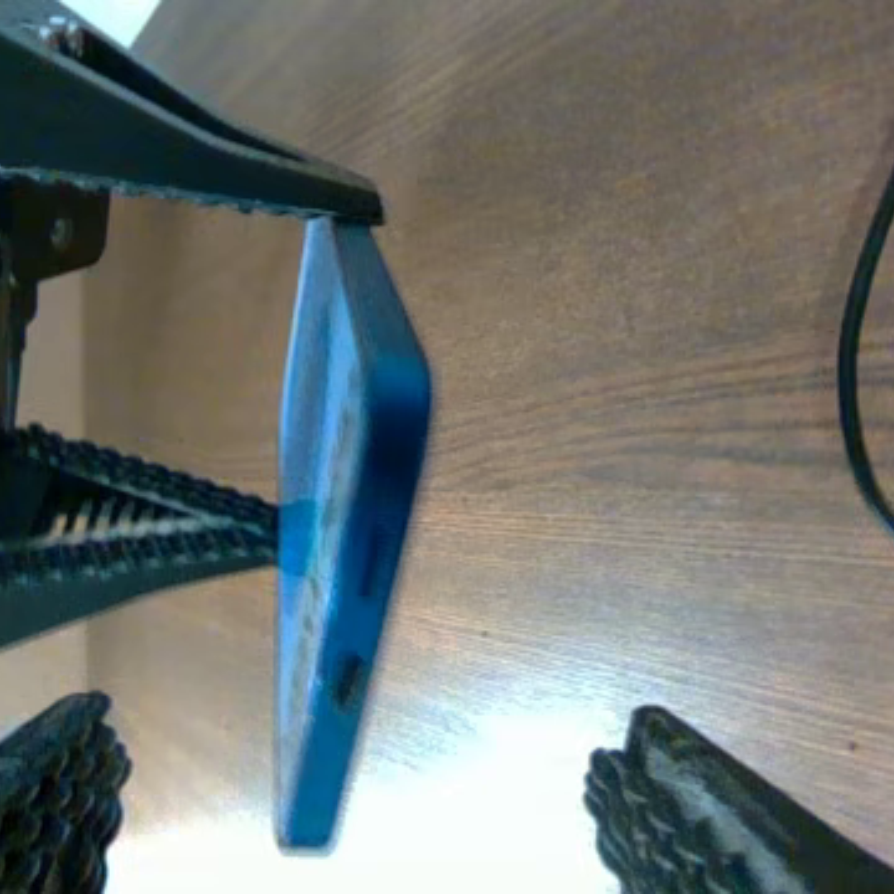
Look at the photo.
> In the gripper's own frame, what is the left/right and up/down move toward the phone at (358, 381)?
Move 0.001 m left and 0.041 m up.
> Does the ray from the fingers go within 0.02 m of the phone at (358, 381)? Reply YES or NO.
NO.
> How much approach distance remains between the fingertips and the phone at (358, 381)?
0.011 m from the fingertips.
